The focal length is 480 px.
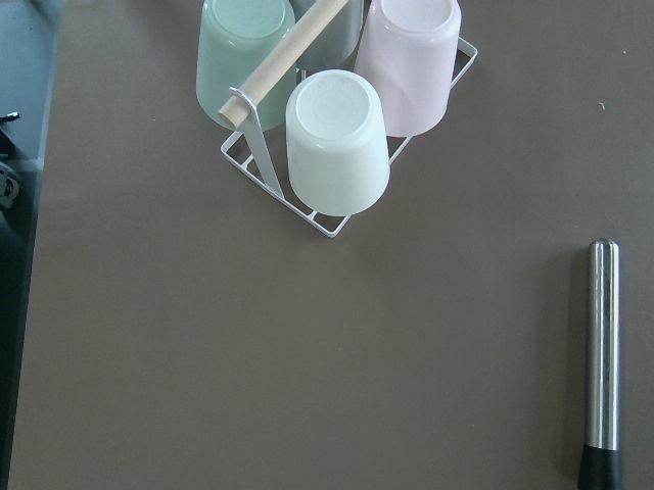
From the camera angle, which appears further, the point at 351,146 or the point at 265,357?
the point at 265,357

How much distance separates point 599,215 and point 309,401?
30.8 cm

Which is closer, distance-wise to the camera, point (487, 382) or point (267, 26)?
point (267, 26)

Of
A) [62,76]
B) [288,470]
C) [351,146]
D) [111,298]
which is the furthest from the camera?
[62,76]

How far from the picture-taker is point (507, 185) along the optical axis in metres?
0.438

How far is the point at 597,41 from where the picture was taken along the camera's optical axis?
46.6 centimetres

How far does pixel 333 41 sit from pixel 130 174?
227 mm

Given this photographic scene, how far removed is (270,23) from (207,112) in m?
0.088

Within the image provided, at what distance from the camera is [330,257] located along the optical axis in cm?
42.6

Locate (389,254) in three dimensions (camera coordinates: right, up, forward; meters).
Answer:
(0.056, -0.006, 0.426)

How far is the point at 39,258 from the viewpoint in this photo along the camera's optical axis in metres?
0.430

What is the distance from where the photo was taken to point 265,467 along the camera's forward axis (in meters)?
0.391

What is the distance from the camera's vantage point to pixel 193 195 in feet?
1.442

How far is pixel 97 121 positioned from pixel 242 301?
0.226 m

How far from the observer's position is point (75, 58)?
1.541 feet

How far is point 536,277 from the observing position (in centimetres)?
42.0

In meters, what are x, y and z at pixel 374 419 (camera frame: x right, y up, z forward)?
(0.039, -0.144, 0.398)

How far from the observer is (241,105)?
26.4cm

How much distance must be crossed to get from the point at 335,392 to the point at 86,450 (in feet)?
0.701

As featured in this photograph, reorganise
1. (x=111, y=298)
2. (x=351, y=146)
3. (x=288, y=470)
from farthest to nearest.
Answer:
(x=111, y=298)
(x=288, y=470)
(x=351, y=146)

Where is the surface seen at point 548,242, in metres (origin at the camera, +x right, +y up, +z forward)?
(0.198, 0.005, 0.427)

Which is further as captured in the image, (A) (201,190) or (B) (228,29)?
(A) (201,190)

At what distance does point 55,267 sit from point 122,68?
20.3 cm
